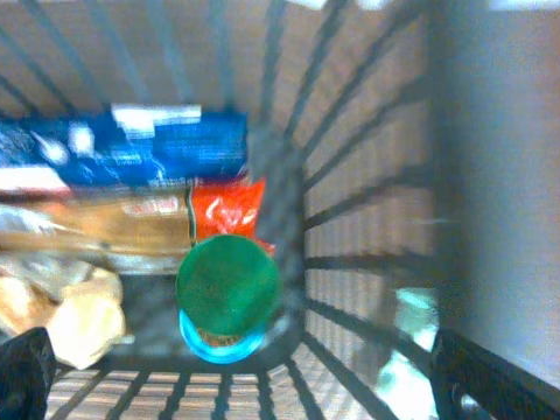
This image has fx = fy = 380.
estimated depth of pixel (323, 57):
16.7 in
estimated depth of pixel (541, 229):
16.2 in
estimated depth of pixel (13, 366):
2.9 in
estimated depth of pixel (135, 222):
12.5 in
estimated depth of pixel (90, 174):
11.9 in
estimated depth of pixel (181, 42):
11.2 in
